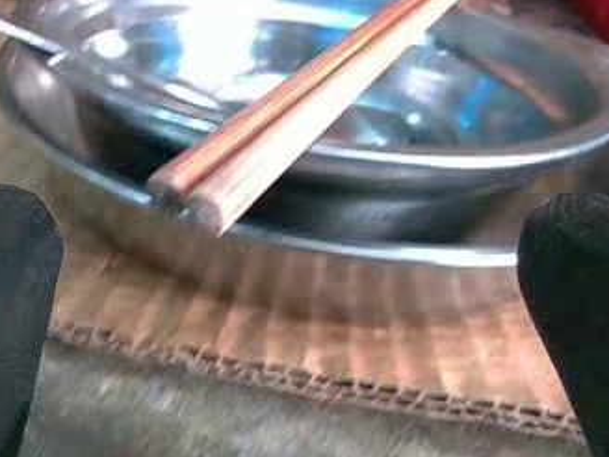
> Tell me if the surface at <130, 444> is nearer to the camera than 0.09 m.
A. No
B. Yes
A. No
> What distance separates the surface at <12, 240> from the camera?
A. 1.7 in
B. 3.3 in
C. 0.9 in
B. 3.3 in
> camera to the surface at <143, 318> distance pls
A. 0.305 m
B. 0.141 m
B. 0.141 m
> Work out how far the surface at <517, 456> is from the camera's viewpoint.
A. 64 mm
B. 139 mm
B. 139 mm
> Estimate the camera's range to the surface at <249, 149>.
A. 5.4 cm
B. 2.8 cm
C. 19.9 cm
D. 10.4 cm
D. 10.4 cm
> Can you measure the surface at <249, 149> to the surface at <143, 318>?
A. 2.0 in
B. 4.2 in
A. 2.0 in
